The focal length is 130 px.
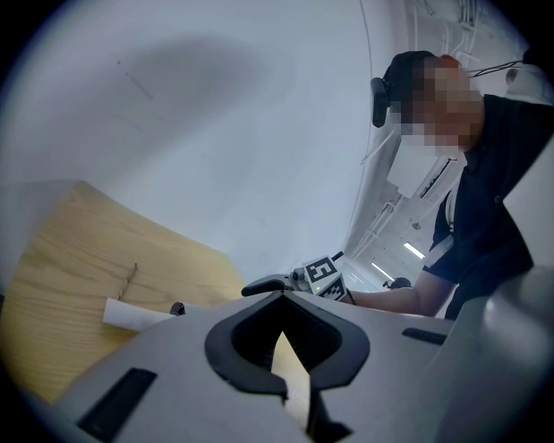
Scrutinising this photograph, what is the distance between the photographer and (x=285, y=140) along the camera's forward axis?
1.572 ft

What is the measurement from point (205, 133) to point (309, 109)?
0.413m

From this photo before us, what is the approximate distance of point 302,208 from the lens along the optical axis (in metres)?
0.858

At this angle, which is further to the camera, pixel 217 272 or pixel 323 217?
pixel 323 217

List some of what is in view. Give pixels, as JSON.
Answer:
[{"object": "white handle", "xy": [127, 314]}]

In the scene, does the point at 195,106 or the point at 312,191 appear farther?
the point at 312,191

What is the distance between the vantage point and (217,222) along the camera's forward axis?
50.4cm

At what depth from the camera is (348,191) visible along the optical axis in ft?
4.182

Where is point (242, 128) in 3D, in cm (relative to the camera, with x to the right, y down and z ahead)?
(-10.6, -28.1, 35.8)

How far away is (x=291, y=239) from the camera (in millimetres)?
1019

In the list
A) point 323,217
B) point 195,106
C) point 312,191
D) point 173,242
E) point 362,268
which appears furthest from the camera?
point 362,268

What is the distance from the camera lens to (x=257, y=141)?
0.417m

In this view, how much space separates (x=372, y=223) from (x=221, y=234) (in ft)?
10.546

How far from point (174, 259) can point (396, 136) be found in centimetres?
250.1

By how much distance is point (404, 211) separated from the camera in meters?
2.549

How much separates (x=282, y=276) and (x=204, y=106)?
1.520 ft

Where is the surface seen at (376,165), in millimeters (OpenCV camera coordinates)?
(1354, -779, 1528)

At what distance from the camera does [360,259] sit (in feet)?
17.740
